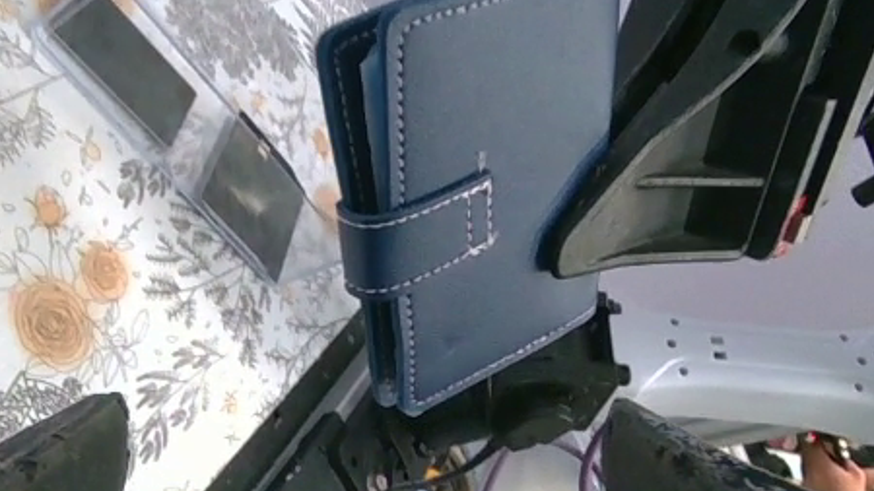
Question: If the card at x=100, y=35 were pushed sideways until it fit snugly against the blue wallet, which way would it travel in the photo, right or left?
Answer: Right.

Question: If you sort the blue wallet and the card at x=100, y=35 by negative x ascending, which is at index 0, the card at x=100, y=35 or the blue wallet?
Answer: The blue wallet.

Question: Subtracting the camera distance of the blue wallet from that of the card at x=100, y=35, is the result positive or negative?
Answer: Positive.

